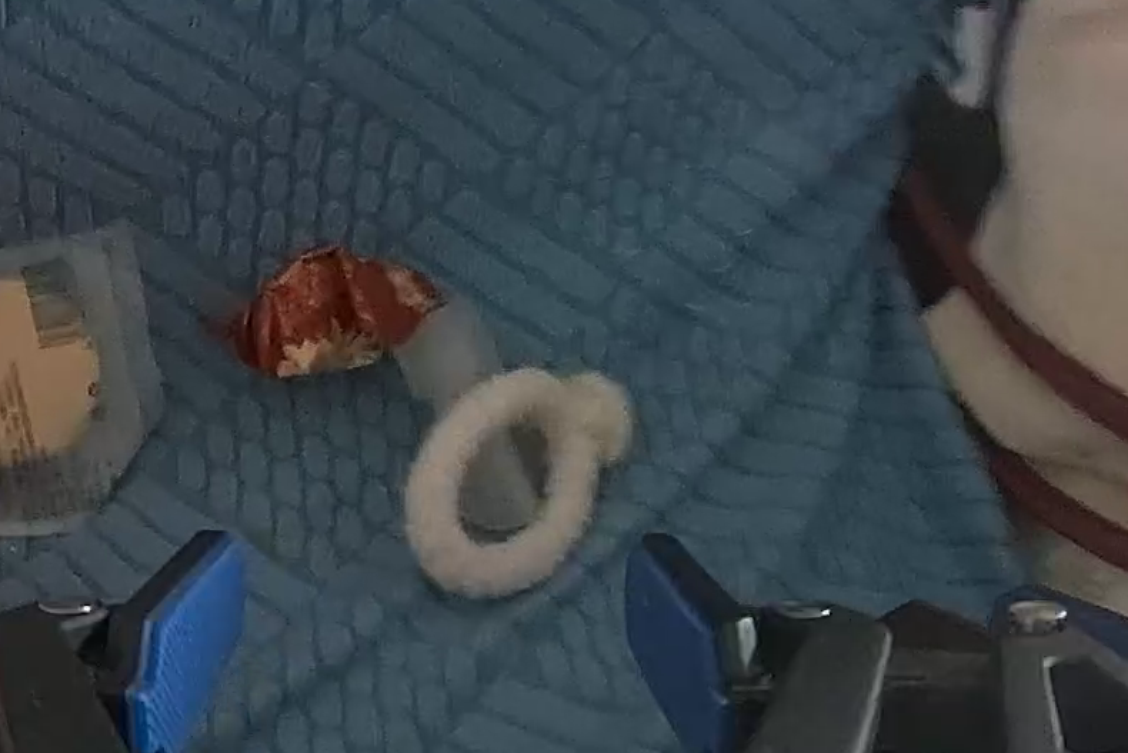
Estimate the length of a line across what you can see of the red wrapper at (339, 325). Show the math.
Real size ≈ 3.5 cm
Endpoints: (296, 259), (364, 363)
Size in the image = √((364 − 296)² + (363 − 259)²) = 124 px
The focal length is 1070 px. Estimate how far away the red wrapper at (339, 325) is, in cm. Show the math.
Distance from the camera = focal length × real size ÷ size in the image = 1070 × 3.5 ÷ 124 = 30.2 cm
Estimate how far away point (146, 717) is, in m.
0.095
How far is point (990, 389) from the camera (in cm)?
32.2
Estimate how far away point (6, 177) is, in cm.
26.5
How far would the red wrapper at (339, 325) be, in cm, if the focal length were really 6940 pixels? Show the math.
Distance from the camera = focal length × real size ÷ size in the image = 6940 × 3.5 ÷ 124 = 195.9 cm
